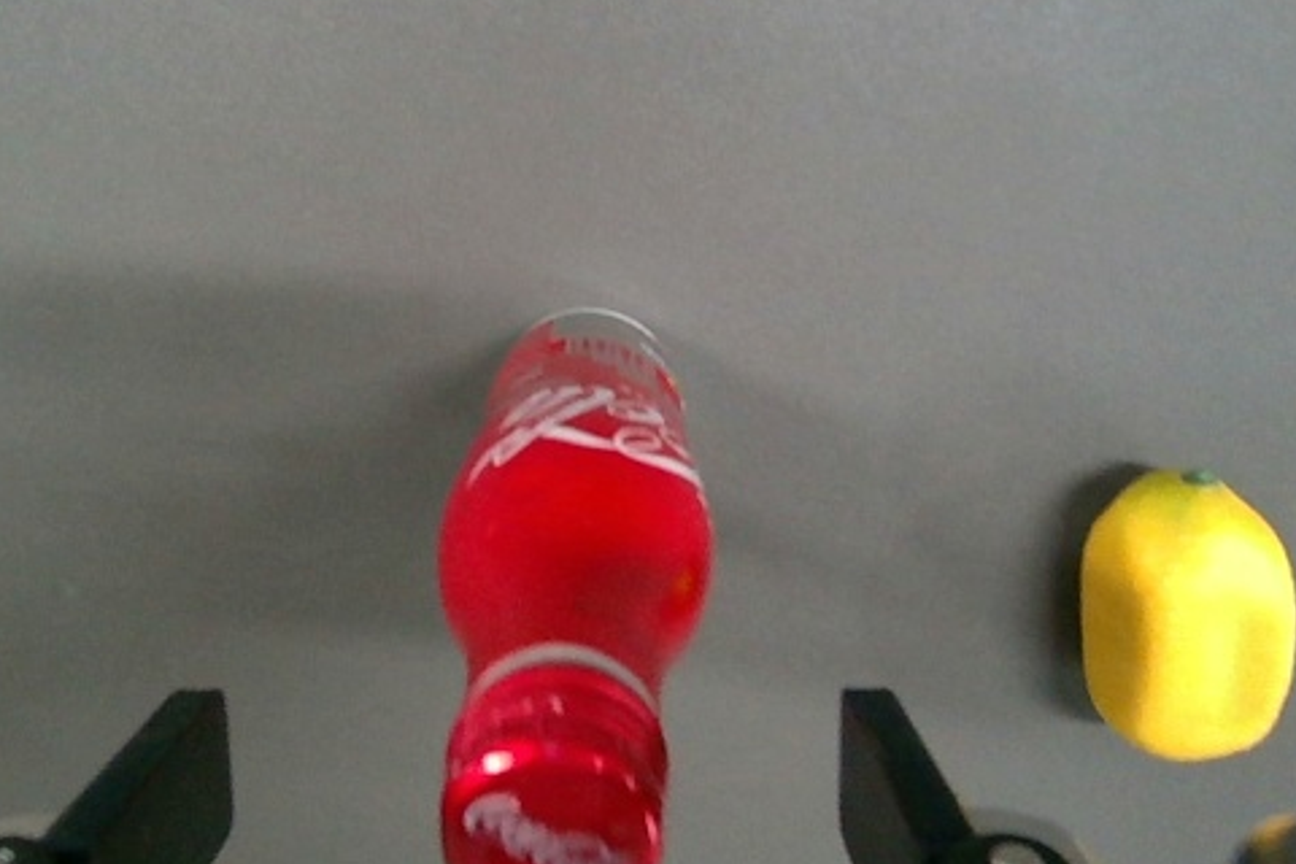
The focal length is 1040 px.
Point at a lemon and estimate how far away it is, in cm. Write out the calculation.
Position in the image: (1186, 616)
Edges: (1188, 476), (1188, 762)
Span in the image = 762 − 476 = 286 px
Actual span ≈ 7.8 cm
Depth = focal length × actual span / span in the image = 1040 × 7.8 / 286 = 28.4 cm
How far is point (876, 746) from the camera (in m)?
0.119
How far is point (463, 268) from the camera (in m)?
0.288
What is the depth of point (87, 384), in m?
0.297
